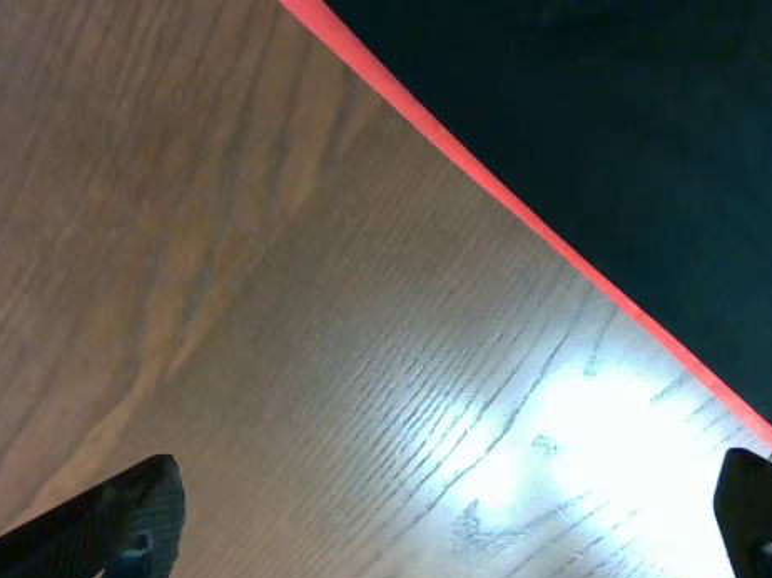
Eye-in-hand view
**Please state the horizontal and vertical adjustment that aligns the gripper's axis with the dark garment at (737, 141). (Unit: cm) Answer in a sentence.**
The planar move that aligns the end effector with the dark garment is 14.1 cm right and 3.2 cm up.

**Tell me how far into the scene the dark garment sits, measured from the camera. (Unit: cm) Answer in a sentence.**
The distance from the camera to the dark garment is 26.2 cm.

